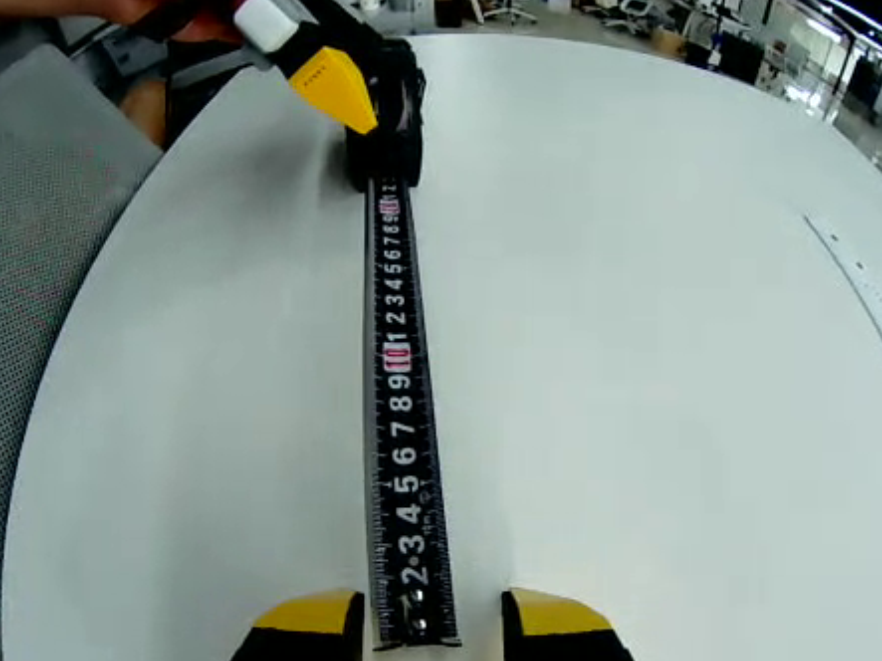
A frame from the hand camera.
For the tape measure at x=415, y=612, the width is 2.2 centimeters.
